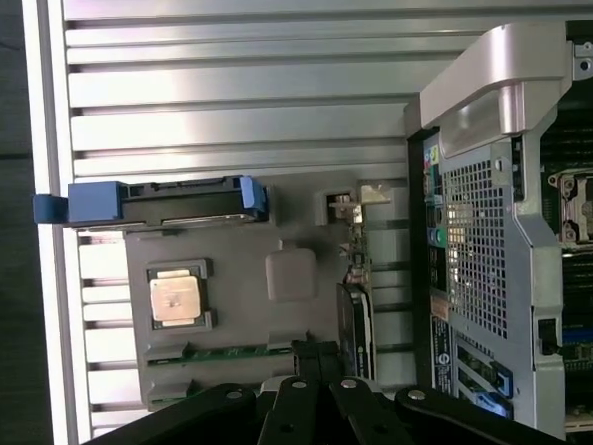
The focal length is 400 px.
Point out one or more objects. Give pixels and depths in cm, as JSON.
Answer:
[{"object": "holder", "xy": [239, 248], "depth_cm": 36.4}]

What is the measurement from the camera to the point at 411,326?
14.83 inches

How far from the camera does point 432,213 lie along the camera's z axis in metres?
0.34

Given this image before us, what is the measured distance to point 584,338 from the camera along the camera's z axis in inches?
14.10

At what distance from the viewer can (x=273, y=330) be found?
1.193 ft

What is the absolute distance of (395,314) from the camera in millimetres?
376

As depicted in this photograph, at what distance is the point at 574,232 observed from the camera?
35.6 cm

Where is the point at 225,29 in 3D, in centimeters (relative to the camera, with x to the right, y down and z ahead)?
(-6.7, -18.1, 37.3)

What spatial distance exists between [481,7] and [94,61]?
14.51 inches

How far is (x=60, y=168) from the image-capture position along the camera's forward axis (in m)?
0.37

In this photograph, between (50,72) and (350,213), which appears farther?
(50,72)

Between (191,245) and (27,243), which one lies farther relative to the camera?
(27,243)

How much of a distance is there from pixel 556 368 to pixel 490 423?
0.521 feet

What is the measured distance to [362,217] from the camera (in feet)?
0.95

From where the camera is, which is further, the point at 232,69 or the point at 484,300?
the point at 232,69

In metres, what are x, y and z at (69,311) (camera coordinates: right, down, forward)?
(-0.215, 0.084, 0.369)

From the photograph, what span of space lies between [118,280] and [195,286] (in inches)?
3.21

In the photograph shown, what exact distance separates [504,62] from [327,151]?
185 mm
